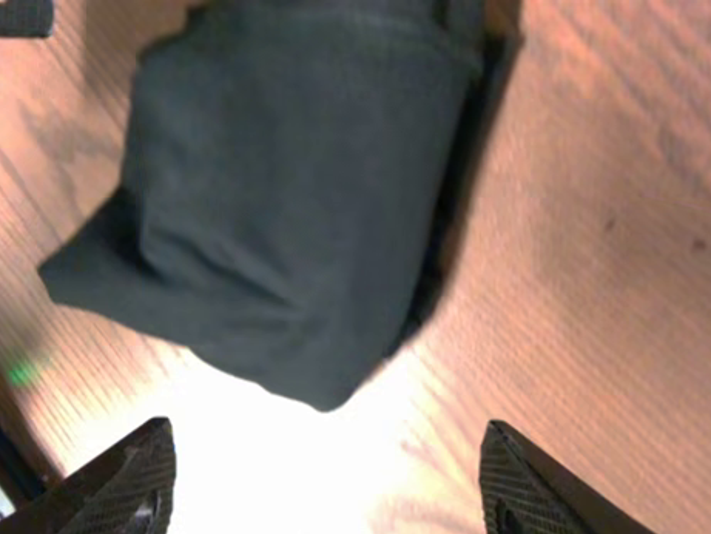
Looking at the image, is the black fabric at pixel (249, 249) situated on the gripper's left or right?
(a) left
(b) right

(a)

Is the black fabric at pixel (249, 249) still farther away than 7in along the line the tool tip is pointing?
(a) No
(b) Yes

(a)

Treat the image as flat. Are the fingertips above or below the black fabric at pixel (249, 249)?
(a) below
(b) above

(a)

